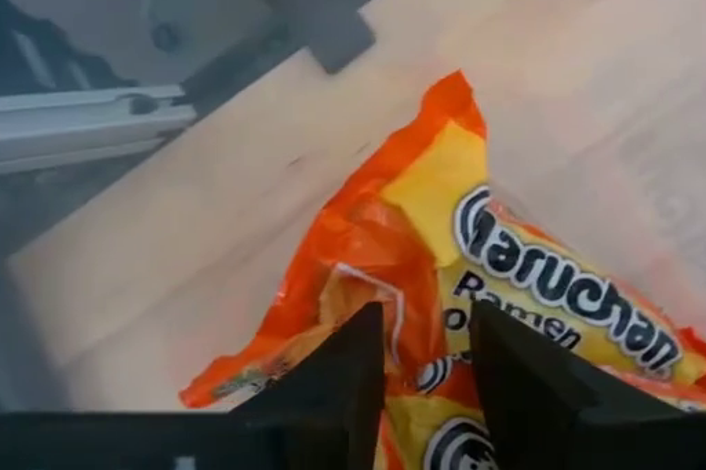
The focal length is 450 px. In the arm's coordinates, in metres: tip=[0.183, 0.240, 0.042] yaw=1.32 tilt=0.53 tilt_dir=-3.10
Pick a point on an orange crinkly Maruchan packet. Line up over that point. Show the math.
Orange crinkly Maruchan packet: pixel (531, 288)
Spot straight below the gripper: (432, 318)
Error right in the image ≈ 0.023 m
Error up in the image ≈ 0.007 m
Image right, in the arm's axes = (cos(yaw), sin(yaw)) = (cos(1.32), sin(1.32)) = (0.248, 0.969)
Image up, in the arm's axes = (-sin(yaw), cos(yaw)) = (-0.969, 0.248)
Move = error right · image right + error up · image up = 0.023 · (0.248, 0.969) + 0.007 · (-0.969, 0.248) = (-0.001, 0.024) m
Goal = tip + move = (0.183, 0.240) + (-0.001, 0.024) = (0.182, 0.264) m
Length of the move = √((-0.001)² + 0.024²) = 0.024 m
Lined up already (within 0.02 m)? 0.024 ≥ 0.02, so no
